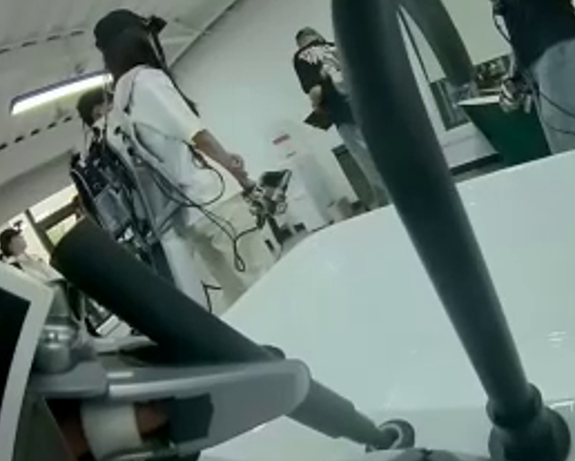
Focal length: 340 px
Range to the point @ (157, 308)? 158 millimeters.
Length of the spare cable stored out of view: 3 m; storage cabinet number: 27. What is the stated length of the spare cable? 3 m
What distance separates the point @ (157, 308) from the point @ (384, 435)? 176 millimeters.
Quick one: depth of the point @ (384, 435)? 212 millimeters.
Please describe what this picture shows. The picture shows a tilted view of an indoor room in which several people stand beyond a large white surface, with thick dark tubular parts in the foreground and some of the people wearing or holding equipment with cables.
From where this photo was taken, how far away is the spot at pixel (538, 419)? 126 millimeters.
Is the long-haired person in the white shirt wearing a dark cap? Yes, that person is wearing a dark cap.
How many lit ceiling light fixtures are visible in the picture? One lit ceiling light fixture is visible.
